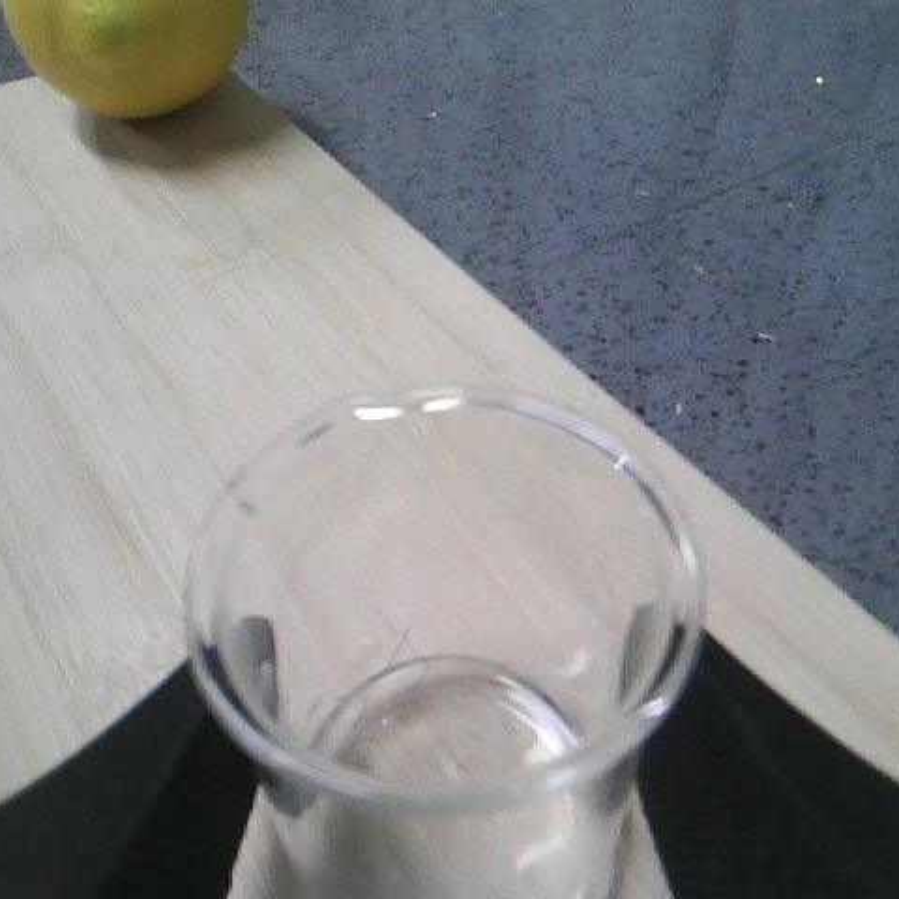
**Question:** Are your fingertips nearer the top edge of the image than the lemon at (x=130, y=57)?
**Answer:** No.

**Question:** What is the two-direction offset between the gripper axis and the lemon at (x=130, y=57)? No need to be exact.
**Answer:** Left by 8 cm, up by 8 cm.

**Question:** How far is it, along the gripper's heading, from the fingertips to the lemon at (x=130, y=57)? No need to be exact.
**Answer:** About 15 cm.

